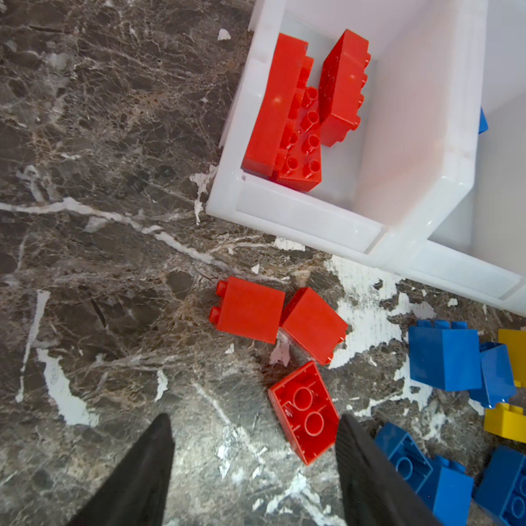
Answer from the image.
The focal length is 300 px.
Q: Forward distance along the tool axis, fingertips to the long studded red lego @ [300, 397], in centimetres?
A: 7.0 cm
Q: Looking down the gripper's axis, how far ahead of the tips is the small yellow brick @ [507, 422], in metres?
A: 0.093 m
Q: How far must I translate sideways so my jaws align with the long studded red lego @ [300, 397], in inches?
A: 1.2 in to the right
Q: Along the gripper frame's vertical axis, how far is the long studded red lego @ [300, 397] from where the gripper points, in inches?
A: 2.7 in down
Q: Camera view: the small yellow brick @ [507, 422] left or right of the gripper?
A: right
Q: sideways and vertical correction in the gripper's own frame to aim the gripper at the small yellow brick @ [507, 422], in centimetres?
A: 20.4 cm to the right / 12.4 cm down
